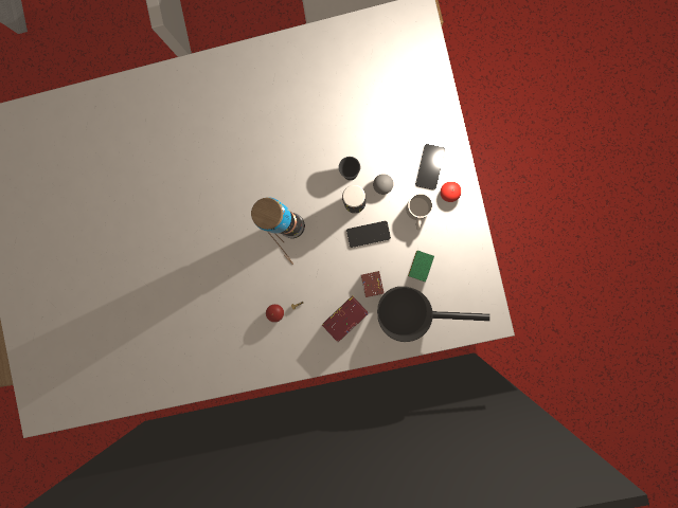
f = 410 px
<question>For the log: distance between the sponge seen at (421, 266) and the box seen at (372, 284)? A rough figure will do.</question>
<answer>~17 cm</answer>
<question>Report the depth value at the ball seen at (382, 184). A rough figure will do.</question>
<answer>~131 cm</answer>
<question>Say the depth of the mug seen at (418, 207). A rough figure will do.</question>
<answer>~137 cm</answer>
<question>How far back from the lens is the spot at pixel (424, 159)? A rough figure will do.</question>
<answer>~136 cm</answer>
